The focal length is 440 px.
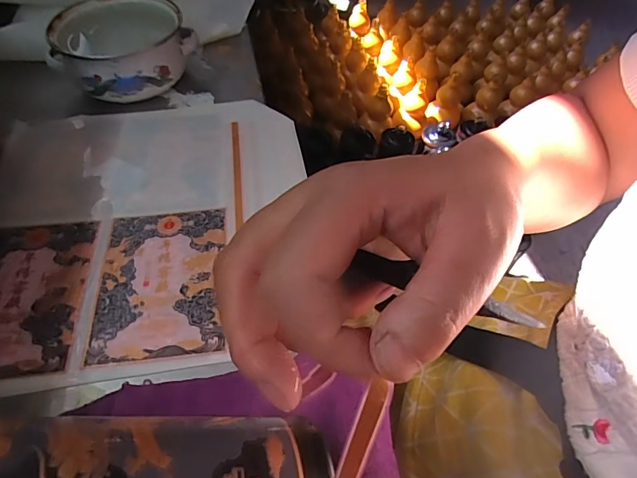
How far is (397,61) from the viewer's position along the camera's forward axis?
1304 millimetres

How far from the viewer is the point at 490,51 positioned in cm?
137.5

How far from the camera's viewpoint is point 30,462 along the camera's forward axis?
0.14 m

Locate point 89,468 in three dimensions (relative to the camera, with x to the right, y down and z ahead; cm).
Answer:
(-7.5, 7.5, 14.6)

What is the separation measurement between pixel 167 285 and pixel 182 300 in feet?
0.06

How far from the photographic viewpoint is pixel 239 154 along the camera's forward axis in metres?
0.43

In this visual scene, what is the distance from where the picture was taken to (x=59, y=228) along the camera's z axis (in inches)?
14.50

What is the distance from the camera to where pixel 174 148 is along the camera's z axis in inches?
16.88

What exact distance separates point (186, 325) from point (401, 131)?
79.9 centimetres

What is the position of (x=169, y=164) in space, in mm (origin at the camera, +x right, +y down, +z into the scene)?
(-143, -72, 416)

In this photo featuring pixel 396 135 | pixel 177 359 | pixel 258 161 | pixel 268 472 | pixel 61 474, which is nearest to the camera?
pixel 61 474

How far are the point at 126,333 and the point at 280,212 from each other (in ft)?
0.69

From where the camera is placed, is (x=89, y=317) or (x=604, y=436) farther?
(x=89, y=317)

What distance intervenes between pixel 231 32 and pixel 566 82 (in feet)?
3.64

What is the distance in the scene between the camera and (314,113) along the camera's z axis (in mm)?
1169

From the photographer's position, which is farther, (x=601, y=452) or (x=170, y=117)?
(x=170, y=117)

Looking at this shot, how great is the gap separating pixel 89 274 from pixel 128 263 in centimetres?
2.9

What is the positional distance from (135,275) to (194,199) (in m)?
0.09

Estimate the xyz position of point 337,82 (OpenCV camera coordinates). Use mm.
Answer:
(53, -436, 1196)

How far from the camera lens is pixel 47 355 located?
30.1cm

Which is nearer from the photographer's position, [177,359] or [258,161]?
[177,359]

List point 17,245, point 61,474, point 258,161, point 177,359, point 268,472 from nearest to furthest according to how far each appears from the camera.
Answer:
point 61,474 → point 268,472 → point 177,359 → point 17,245 → point 258,161

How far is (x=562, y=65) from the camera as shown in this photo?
1284mm
